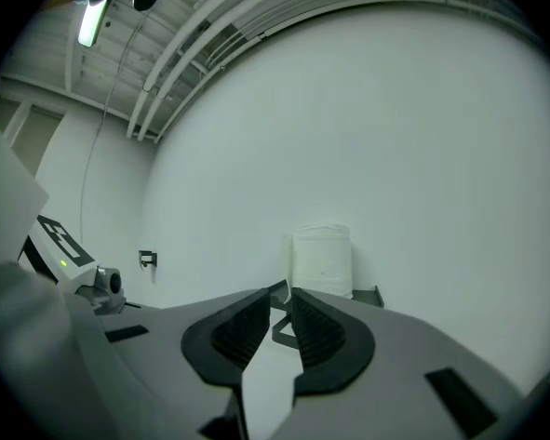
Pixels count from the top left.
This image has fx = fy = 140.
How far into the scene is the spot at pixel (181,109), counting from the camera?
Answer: 116.2 centimeters
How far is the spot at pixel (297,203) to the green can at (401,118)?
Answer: I don't see any green can in this image.
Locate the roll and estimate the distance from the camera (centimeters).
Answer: (323,260), 17.2 centimeters
